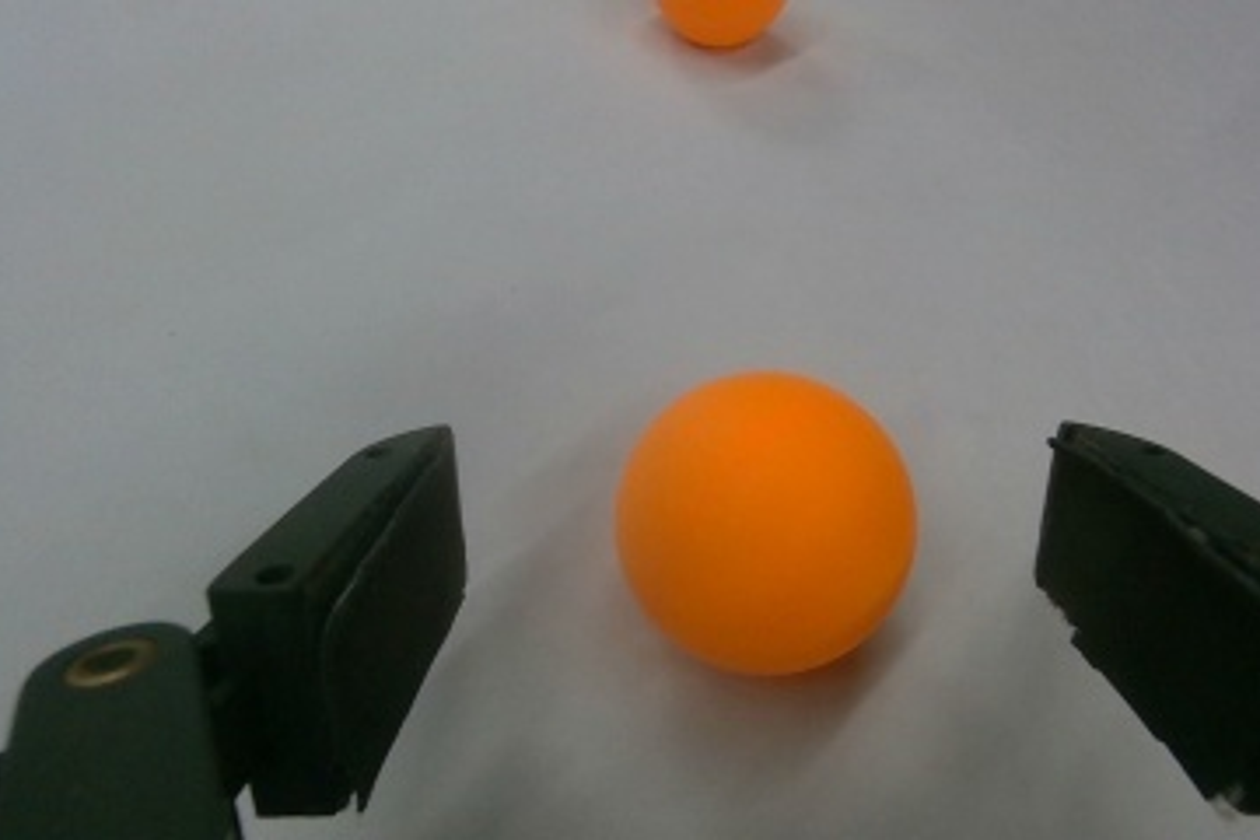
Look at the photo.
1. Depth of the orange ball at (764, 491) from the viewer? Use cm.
8.7cm.
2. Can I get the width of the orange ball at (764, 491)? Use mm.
37mm.
